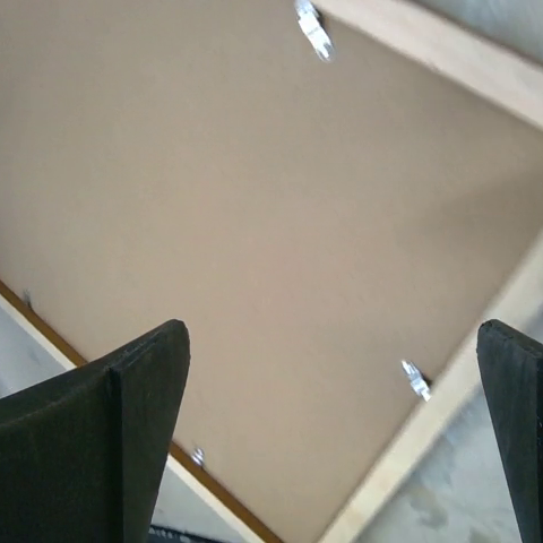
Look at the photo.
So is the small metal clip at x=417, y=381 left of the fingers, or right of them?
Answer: Right.
